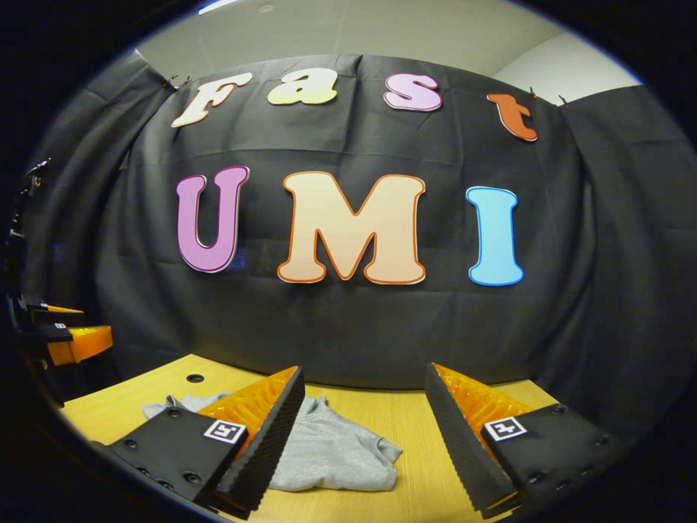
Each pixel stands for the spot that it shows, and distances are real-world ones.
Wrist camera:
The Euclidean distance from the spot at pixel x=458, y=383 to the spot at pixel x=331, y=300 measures 19.3 inches.
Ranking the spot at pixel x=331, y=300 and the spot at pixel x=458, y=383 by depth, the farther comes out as the spot at pixel x=331, y=300.
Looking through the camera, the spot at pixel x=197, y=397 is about 14.8 inches away.
